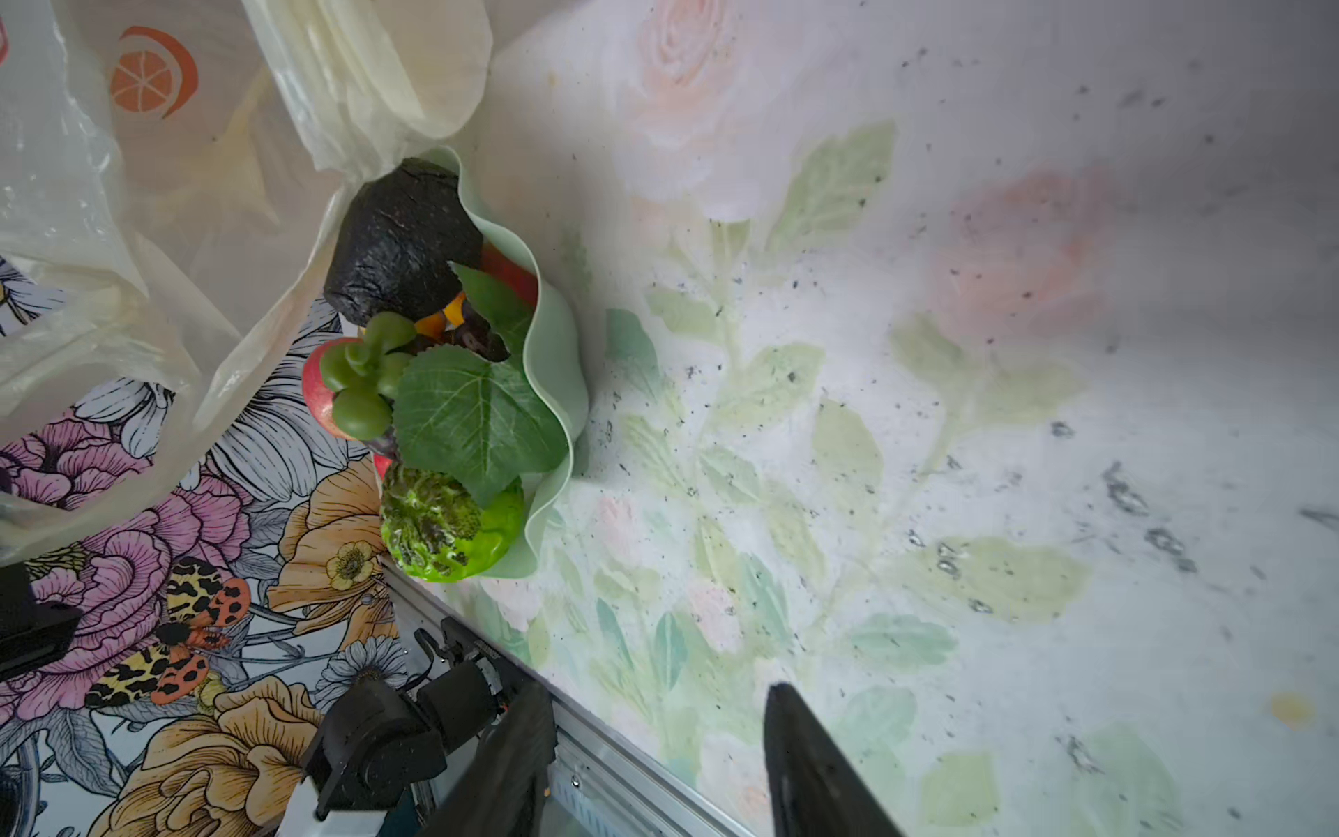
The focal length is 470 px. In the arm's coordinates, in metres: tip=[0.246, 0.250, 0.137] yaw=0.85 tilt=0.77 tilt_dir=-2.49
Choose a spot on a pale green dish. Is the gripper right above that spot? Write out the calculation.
Pale green dish: at (551, 356)
Where the gripper would land: (873, 502)
Gap right in the image ≈ -0.127 m
Gap up in the image ≈ 0.045 m
Image right, in the arm's axes = (cos(yaw), sin(yaw)) = (cos(0.85), sin(0.85)) = (0.660, 0.751)
Image up, in the arm's axes = (-sin(yaw), cos(yaw)) = (-0.751, 0.660)
Move = gap right · image right + gap up · image up = -0.127 · (0.660, 0.751) + 0.045 · (-0.751, 0.660) = (-0.118, -0.066) m
Target = tip + move = (0.246, 0.250) + (-0.118, -0.066) = (0.128, 0.184) m
Length of the move = √((-0.118)² + (-0.066)²) = 0.135 m
Lined up (within 0.02 m)? 0.135 ≥ 0.02, so no
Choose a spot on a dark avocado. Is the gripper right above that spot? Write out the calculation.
Dark avocado: at (406, 231)
Where the gripper would land: (873, 502)
Gap right in the image ≈ -0.180 m
Gap up in the image ≈ 0.095 m
Image right, in the arm's axes = (cos(yaw), sin(yaw)) = (cos(0.85), sin(0.85)) = (0.660, 0.751)
Image up, in the arm's axes = (-sin(yaw), cos(yaw)) = (-0.751, 0.660)
Move = gap right · image right + gap up · image up = -0.180 · (0.660, 0.751) + 0.095 · (-0.751, 0.660) = (-0.190, -0.072) m
Target = tip + move = (0.246, 0.250) + (-0.190, -0.072) = (0.056, 0.178) m
Length of the move = √((-0.190)² + (-0.072)²) = 0.203 m
Lined up (within 0.02 m)? 0.203 ≥ 0.02, so no
